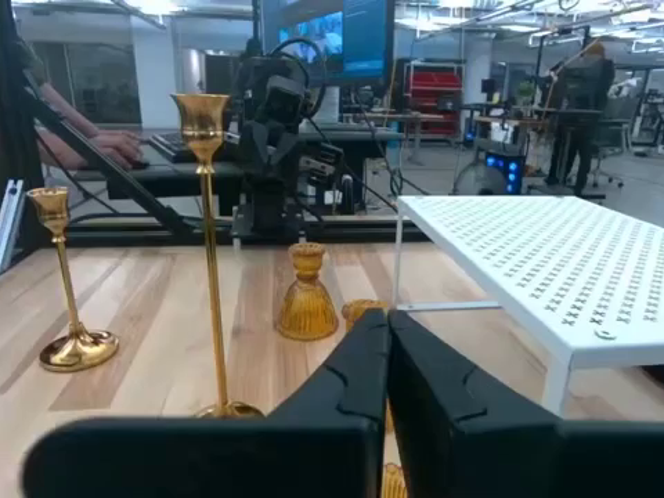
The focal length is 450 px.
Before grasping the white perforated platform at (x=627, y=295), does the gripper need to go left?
Nope.
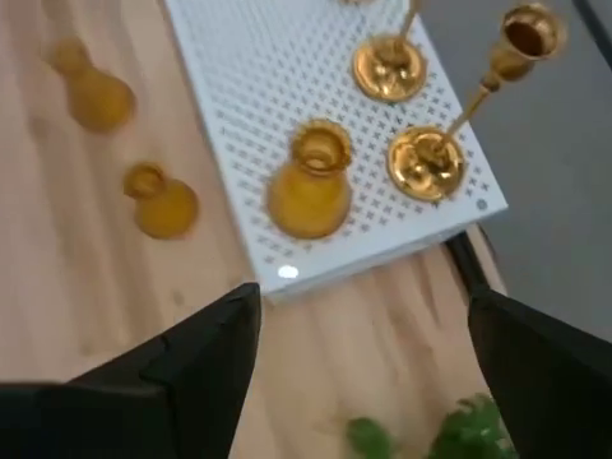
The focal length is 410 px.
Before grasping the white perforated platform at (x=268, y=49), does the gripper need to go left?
Yep.
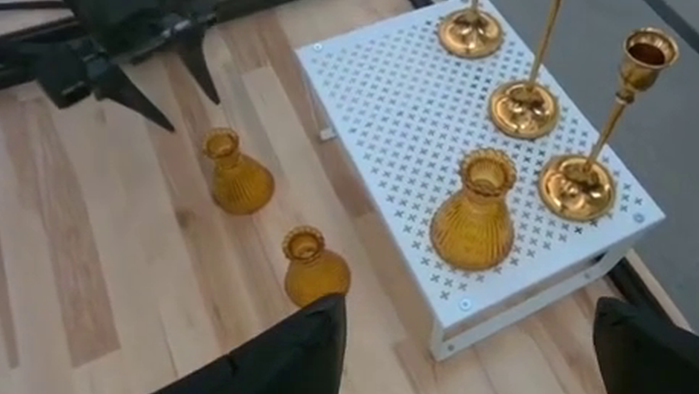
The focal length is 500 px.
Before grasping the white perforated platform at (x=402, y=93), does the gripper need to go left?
Yep.
